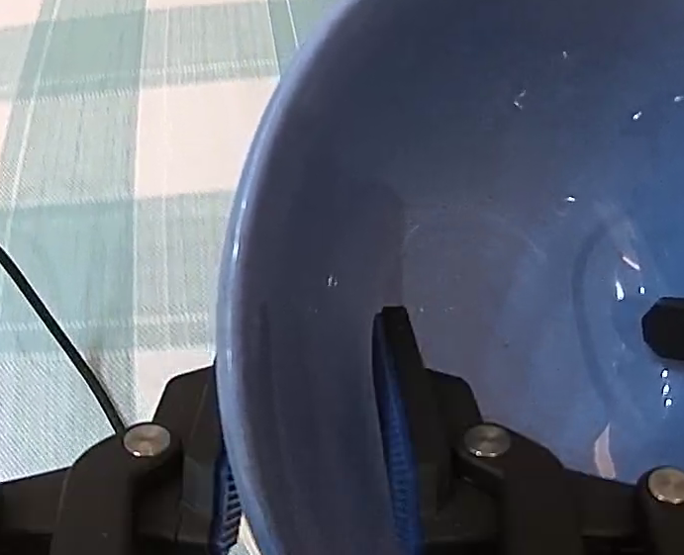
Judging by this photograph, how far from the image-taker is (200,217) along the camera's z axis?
12.54 inches

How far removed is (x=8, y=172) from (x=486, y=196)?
279 millimetres

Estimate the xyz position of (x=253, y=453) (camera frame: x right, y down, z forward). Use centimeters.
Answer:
(-1.3, 2.7, 9.0)

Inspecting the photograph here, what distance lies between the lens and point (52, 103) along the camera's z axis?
1.142 ft

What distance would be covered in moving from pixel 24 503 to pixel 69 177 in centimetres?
28.2

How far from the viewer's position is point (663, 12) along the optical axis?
15.4 centimetres

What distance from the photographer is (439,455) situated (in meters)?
0.086

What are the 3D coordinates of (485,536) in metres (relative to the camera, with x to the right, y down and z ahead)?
(0.019, 0.036, 0.076)

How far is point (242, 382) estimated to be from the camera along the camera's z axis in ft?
0.307

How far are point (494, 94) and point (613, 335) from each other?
93 millimetres

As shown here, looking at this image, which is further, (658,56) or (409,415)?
(658,56)

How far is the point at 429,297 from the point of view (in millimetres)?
175

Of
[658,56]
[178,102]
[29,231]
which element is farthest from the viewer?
[178,102]

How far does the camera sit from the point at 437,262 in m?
0.178

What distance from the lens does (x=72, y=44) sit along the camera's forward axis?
38.0cm

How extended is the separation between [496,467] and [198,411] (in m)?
0.048

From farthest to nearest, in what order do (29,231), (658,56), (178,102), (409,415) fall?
1. (178,102)
2. (29,231)
3. (658,56)
4. (409,415)

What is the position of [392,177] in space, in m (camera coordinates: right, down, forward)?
(0.014, -0.027, 0.160)

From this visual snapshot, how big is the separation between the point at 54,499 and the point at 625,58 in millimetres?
188

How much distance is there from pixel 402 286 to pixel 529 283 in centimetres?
4.9

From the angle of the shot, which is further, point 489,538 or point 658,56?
point 658,56

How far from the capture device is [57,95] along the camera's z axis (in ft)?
1.154

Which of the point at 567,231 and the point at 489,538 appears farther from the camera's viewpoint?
the point at 567,231
